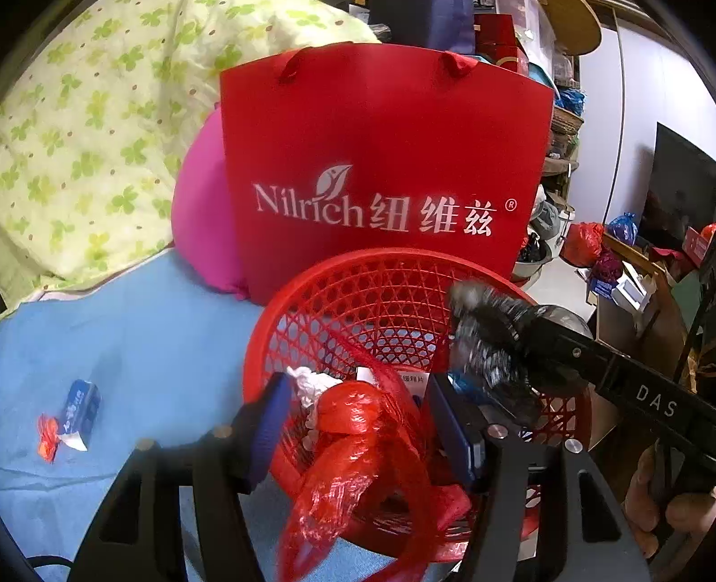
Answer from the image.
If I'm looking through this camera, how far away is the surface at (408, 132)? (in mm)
I'd estimate 191 millimeters.
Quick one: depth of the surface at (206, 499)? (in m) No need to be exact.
The depth is 0.04 meters.
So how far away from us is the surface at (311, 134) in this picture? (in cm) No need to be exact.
It's 21 centimeters away.
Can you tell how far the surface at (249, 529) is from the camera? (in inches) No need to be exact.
6 inches, roughly.
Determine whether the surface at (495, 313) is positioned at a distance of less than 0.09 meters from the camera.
nope
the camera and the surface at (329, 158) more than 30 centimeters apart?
nope
